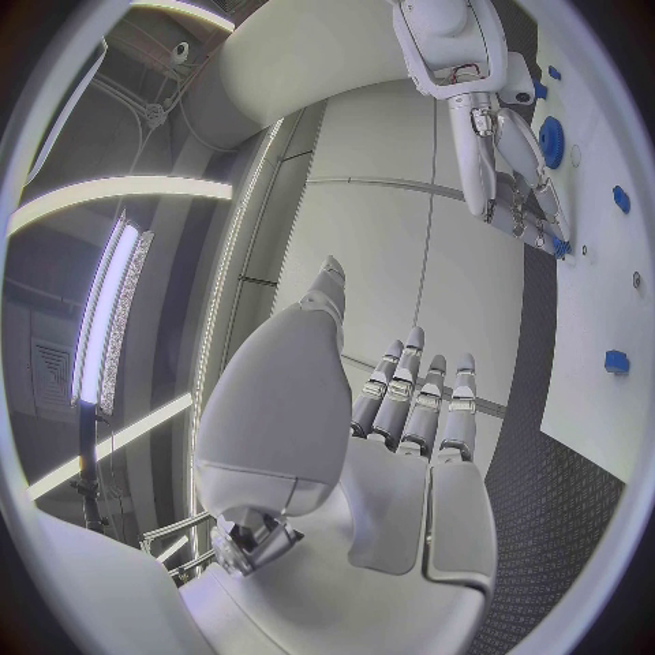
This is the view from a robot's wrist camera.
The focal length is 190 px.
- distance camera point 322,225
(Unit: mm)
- 1127 mm.
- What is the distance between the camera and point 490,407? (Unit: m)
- 0.645 m.
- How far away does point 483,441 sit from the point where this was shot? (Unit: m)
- 0.641 m.
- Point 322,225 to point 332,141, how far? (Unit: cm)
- 61.8 cm.
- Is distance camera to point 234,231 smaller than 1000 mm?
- No.
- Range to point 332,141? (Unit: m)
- 1.153 m.
